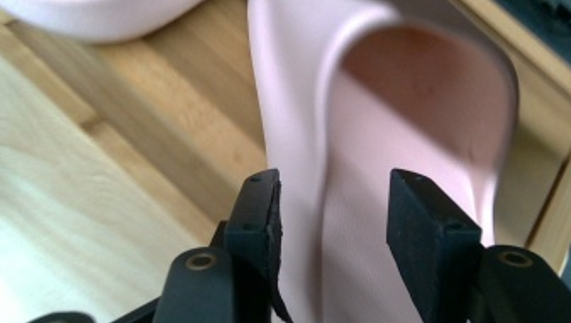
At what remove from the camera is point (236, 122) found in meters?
0.18

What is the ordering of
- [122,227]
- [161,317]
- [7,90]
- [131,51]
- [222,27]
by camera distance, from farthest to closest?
1. [7,90]
2. [122,227]
3. [222,27]
4. [131,51]
5. [161,317]

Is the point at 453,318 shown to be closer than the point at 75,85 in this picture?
Yes

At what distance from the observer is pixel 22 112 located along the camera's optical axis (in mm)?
346

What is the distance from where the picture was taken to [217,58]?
0.19 metres

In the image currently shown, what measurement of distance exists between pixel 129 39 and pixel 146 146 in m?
0.19

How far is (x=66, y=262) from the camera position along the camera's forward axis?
12.08 inches

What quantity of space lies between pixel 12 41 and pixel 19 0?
276 millimetres

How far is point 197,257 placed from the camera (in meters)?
0.07

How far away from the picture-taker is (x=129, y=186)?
0.34m

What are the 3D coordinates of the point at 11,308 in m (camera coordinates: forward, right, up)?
(0.287, -0.209, -0.113)

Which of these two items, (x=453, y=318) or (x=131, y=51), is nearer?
(x=453, y=318)

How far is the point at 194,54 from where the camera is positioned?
0.19 m

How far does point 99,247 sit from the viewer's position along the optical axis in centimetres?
31.6

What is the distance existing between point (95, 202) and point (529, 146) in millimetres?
337

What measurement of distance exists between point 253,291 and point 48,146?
1.102 feet

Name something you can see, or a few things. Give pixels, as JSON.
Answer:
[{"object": "slipper", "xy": [404, 80]}]

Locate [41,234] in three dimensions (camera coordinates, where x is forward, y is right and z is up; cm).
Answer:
(31.1, -20.1, -6.0)
